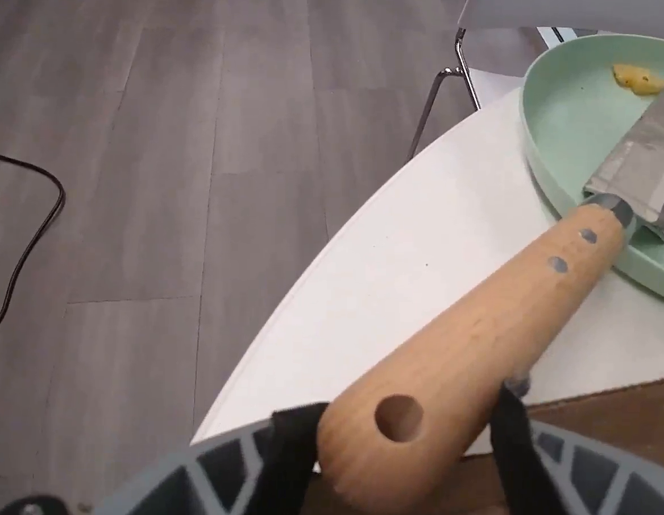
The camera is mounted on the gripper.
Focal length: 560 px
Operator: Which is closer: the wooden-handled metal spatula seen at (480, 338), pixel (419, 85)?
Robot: The wooden-handled metal spatula seen at (480, 338) is nearer.
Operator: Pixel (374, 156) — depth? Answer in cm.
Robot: Maybe 139.1 cm.
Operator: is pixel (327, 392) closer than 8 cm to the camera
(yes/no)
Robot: No
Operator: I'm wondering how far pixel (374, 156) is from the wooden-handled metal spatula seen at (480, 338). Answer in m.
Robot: Somewhere around 1.296 m.
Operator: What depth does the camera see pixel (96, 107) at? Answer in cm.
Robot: Pixel (96, 107) sits about 148.0 cm away.
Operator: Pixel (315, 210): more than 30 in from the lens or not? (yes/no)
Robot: Yes
